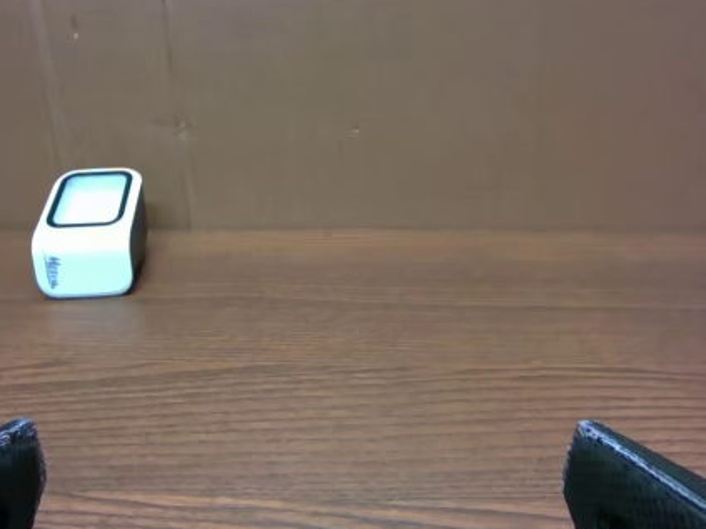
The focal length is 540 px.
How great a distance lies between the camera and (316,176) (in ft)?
2.049

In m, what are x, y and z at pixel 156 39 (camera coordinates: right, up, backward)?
(-0.210, 0.241, -0.553)

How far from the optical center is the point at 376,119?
59.8cm

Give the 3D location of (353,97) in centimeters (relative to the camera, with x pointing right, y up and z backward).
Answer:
(-0.1, 18.1, -58.7)

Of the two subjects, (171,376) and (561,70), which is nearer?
(171,376)

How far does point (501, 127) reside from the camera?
1.988ft

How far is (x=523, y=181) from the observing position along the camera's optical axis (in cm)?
63.4

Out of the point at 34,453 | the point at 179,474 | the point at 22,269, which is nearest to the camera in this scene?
the point at 34,453

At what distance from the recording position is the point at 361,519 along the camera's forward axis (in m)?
0.293

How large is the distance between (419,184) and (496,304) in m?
0.193

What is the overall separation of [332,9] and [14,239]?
452mm

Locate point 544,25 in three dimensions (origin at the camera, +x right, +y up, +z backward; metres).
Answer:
(0.193, 0.242, -0.561)

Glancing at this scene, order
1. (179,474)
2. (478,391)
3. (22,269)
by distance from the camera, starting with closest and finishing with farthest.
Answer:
(179,474), (478,391), (22,269)

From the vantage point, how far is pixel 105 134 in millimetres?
595

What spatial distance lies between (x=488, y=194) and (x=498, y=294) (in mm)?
169

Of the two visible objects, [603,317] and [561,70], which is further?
[561,70]

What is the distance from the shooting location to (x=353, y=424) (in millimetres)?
356

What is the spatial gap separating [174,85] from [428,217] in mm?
326

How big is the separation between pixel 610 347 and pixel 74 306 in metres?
0.457

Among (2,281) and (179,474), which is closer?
(179,474)

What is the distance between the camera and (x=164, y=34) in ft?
1.808

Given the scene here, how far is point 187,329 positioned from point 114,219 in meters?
0.138

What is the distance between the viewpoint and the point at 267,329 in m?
0.452
